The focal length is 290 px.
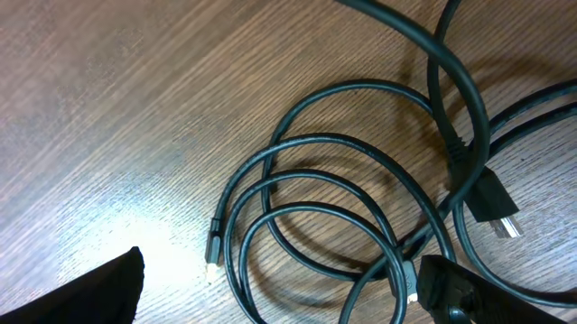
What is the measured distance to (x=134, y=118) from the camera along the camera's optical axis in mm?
199

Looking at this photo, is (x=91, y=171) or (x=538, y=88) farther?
(x=91, y=171)

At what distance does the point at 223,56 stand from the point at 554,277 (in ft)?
0.799

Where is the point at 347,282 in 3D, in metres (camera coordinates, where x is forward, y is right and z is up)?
(0.193, 0.039, -0.080)

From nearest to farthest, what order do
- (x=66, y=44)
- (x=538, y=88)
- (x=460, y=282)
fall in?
(x=460, y=282)
(x=538, y=88)
(x=66, y=44)

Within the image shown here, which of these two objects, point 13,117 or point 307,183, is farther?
point 13,117

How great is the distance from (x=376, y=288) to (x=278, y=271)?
0.065 metres

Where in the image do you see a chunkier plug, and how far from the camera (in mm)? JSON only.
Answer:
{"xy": [495, 206], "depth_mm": 133}

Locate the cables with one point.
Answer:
(331,209)

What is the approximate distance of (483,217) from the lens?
0.142 m

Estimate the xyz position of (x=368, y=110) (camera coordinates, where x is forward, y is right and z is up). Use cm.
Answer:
(18.0, 4.9, 3.2)

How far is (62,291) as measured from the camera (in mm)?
65

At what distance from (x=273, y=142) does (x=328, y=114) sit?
39 millimetres

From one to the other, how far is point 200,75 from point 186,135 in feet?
0.135

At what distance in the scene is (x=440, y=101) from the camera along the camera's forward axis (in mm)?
161

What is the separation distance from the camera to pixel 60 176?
212mm

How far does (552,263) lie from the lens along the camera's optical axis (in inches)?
6.90

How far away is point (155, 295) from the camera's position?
21.3 centimetres

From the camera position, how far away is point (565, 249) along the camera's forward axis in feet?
0.569
